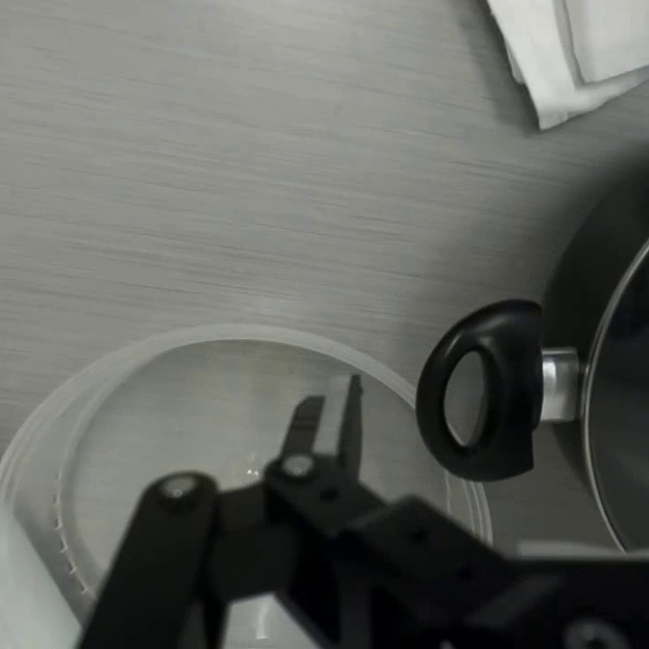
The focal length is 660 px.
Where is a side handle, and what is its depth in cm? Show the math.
Position in the image: (512, 396)
Edges: (479, 309), (479, 481)
Size in pixels = 481 - 309 = 172 px
Physical size ≈ 7.3 cm
Depth = focal length · physical size / size in pixels = 660 · 7.3 / 172 = 28.0 cm
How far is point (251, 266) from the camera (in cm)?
36.6
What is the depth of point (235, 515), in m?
0.11
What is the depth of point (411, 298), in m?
0.38
